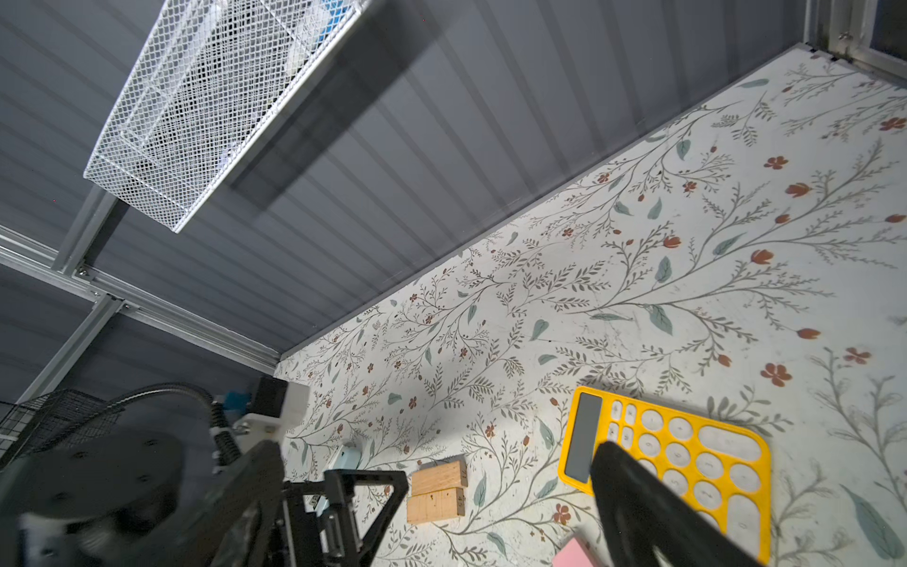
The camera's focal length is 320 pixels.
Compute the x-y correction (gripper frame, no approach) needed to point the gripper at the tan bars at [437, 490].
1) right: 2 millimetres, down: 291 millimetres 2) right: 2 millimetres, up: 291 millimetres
1
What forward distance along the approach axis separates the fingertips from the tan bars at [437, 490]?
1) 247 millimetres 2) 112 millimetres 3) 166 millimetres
3
